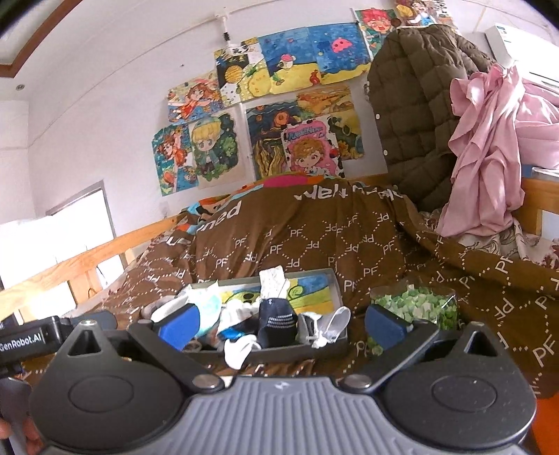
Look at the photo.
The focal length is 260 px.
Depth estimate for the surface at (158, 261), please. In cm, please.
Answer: 73.0
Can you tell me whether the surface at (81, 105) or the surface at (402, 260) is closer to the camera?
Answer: surface at (402, 260)
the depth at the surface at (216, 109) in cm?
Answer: 116.4
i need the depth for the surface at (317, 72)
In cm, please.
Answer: 104.2
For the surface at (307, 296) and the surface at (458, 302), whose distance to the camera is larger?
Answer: surface at (307, 296)
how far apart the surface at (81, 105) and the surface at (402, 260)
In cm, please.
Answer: 217.4
